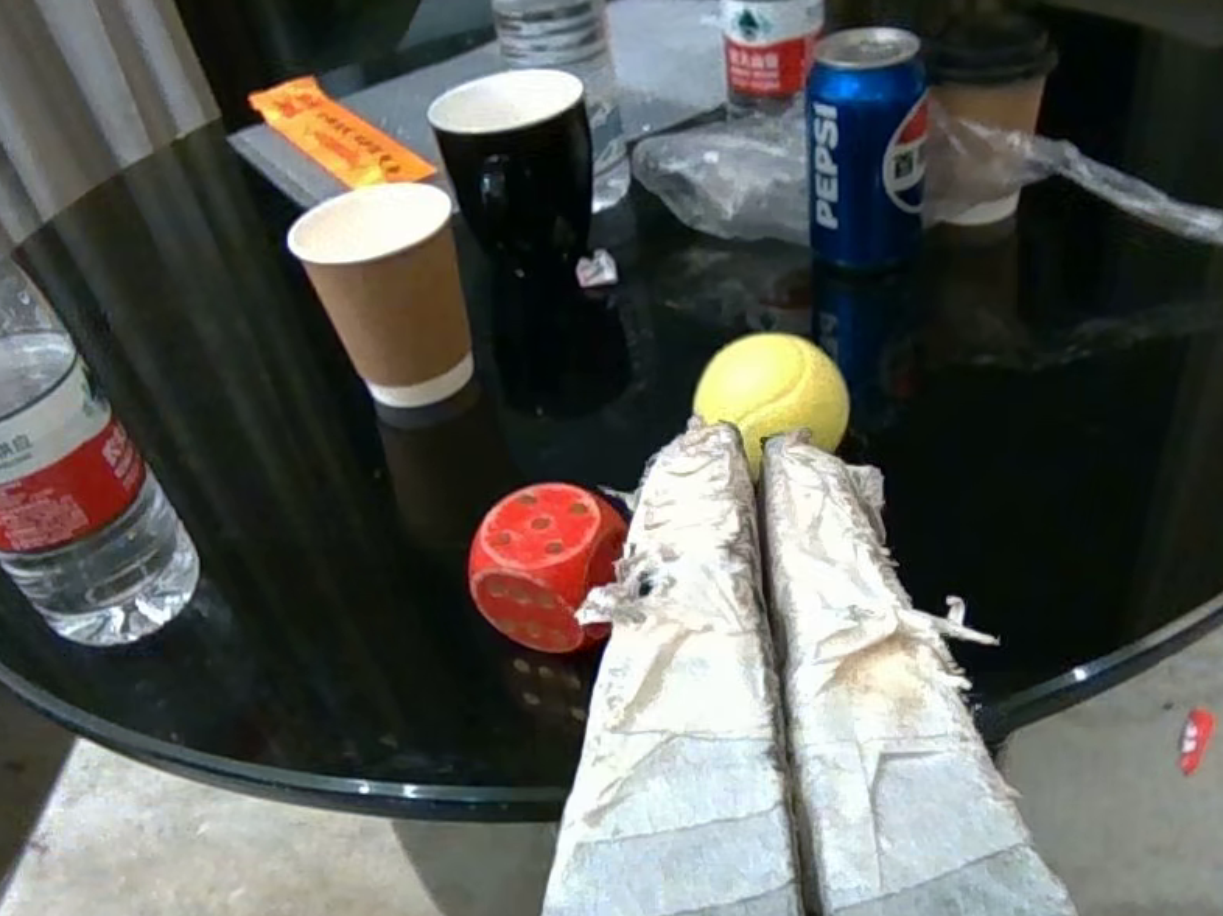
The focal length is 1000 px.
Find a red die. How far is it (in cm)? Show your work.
Position in the image: (542, 563)
Opposite edges: (526, 648), (559, 483)
Apparent span = √((559 − 526)² + (648 − 483)²) = 168 px
True span ≈ 6.5 cm
Distance from the camera = focal length × true span / apparent span = 1000 × 6.5 / 168 = 38.7 cm
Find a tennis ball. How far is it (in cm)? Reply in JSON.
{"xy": [772, 395], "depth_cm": 41.2}
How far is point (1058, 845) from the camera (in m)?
0.760
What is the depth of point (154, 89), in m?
1.519
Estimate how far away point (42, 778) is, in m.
0.931
